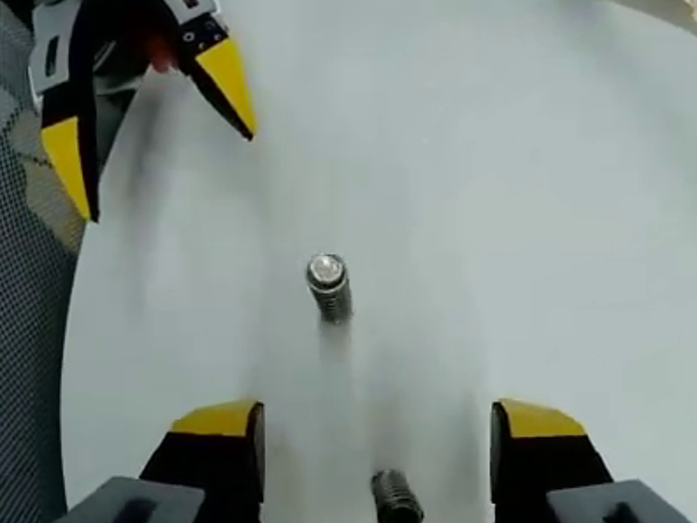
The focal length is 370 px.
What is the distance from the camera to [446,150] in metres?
0.222

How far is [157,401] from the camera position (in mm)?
169

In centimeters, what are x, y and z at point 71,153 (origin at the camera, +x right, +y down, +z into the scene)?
(-12.3, -4.6, 12.5)

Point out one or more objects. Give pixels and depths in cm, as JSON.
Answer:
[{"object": "spring", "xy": [395, 502], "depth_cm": 10.5}]

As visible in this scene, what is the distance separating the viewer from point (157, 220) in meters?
0.212

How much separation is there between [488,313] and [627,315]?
0.306 ft

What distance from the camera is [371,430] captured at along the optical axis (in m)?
0.161

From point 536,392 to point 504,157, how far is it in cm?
14.6

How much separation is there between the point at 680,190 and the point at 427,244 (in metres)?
0.230

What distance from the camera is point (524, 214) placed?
0.202m

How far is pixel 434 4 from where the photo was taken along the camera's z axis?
29.7 centimetres

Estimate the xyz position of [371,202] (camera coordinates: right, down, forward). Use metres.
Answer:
(0.013, -0.033, 0.208)

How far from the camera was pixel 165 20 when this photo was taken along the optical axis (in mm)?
143

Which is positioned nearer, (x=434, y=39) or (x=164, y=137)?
(x=164, y=137)

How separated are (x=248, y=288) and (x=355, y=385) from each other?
7.4 cm

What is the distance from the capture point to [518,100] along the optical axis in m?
0.240

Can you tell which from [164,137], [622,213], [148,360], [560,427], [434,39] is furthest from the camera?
[434,39]

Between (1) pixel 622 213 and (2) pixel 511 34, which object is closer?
(1) pixel 622 213
